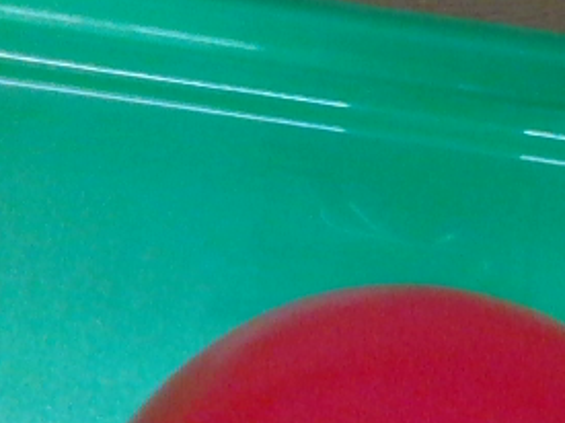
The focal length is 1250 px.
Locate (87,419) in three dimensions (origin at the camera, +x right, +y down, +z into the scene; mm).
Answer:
(-54, 58, 364)

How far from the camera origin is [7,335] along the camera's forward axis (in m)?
0.363

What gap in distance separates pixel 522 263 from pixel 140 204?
10.7cm

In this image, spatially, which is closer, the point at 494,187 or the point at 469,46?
the point at 469,46

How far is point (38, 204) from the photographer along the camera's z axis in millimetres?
356

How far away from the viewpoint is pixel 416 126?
0.341m

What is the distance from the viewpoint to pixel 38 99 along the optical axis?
0.351 meters

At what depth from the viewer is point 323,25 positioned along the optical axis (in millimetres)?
216

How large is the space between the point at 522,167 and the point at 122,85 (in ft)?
0.367

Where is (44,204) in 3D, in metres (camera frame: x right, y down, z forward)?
(-0.065, -0.002, 0.356)

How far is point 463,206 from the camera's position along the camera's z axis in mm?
343

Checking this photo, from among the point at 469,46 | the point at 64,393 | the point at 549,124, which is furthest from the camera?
the point at 64,393

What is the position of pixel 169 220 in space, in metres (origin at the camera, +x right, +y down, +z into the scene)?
(-0.031, 0.002, 0.353)

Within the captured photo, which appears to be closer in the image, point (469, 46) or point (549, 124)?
point (469, 46)

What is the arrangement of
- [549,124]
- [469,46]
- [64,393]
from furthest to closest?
1. [64,393]
2. [549,124]
3. [469,46]

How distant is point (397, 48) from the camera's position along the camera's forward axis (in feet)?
0.702

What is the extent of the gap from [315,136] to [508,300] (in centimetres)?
7.1

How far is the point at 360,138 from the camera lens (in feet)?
1.127

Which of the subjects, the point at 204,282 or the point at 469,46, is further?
the point at 204,282

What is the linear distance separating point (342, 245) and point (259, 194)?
0.088ft

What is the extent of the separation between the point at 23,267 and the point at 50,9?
152 mm

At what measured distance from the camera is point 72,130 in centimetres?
35.1

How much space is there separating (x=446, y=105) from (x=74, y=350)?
0.124 meters
